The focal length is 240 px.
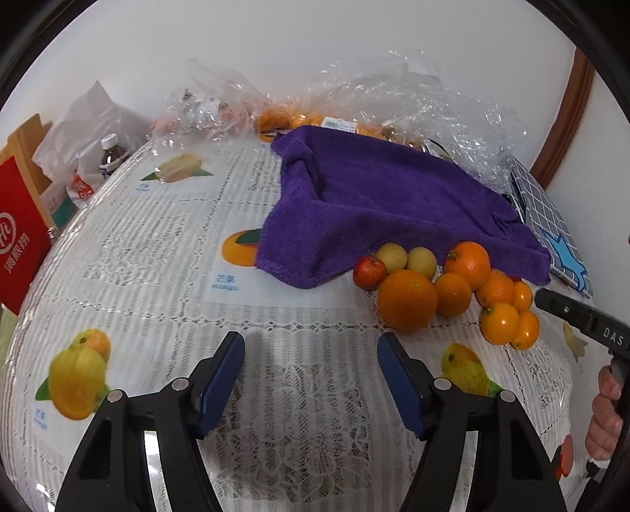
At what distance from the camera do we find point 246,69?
0.327 metres

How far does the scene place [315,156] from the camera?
0.281 m

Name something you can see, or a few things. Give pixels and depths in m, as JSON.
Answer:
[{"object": "rumpled purple towel", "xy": [386, 205], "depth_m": 0.238}, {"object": "table", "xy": [165, 276], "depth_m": 0.144}]

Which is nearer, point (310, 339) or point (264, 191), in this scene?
point (310, 339)

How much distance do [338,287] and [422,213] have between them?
6.05 inches

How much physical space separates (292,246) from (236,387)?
0.092 meters

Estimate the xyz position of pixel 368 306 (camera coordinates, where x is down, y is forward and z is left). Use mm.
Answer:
(22, 157, -38)

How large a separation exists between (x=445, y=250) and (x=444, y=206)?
126mm

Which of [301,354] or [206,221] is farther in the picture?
[206,221]

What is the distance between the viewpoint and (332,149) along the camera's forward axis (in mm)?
295

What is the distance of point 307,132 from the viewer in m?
0.277

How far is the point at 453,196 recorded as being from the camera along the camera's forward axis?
292mm

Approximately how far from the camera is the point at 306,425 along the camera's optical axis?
0.101 m

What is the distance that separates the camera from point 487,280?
165 mm

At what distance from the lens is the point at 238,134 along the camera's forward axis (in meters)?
0.289

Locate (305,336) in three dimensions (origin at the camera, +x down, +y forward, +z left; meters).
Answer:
(0.036, 0.136, 0.003)

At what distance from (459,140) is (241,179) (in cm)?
38.9
